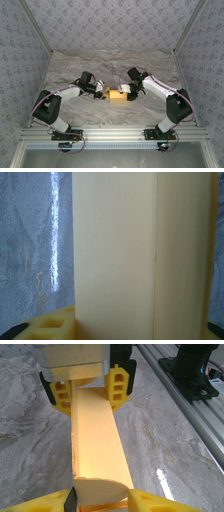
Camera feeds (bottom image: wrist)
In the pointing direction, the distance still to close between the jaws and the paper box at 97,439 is 4.4 centimeters.
